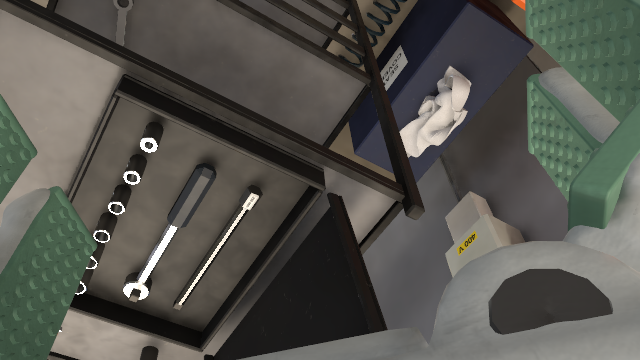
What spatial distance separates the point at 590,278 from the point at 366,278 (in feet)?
1.937

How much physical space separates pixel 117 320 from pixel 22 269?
0.799 metres

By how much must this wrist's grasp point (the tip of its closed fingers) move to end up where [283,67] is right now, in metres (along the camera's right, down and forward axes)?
(-0.060, -0.199, 0.935)

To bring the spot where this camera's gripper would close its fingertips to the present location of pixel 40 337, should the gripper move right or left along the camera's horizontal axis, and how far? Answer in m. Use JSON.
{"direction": "left", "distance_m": 0.049}

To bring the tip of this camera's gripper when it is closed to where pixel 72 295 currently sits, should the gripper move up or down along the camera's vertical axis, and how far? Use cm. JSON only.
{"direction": "down", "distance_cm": 4.2}

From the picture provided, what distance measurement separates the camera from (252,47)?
1.037 m

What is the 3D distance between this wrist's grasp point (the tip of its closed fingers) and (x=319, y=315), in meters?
0.579

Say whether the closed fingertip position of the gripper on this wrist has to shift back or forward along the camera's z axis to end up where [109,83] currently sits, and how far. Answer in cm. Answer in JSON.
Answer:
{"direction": "forward", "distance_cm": 53.9}

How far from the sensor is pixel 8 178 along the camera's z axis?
0.117 m

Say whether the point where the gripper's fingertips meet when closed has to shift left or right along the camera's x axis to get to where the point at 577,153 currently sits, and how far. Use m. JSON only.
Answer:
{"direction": "right", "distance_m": 0.058}

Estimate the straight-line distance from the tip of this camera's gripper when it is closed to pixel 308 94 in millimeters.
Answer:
983

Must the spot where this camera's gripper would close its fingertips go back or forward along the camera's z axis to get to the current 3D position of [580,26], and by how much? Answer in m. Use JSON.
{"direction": "back", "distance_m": 0.036}

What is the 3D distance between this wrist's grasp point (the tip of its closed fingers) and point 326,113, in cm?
100.5

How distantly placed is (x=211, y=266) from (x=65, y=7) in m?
0.534

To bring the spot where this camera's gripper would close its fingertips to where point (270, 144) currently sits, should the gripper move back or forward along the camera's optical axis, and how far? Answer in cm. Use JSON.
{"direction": "forward", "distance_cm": 59.4}

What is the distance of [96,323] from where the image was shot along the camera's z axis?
910 mm

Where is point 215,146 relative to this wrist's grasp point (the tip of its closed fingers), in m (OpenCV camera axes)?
(-0.124, -0.028, 0.588)

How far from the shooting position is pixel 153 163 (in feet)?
2.383

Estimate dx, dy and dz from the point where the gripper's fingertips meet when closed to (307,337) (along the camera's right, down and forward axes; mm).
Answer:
(-6, 209, 558)

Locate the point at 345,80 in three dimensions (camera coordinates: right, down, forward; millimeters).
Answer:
(50, -193, 1085)
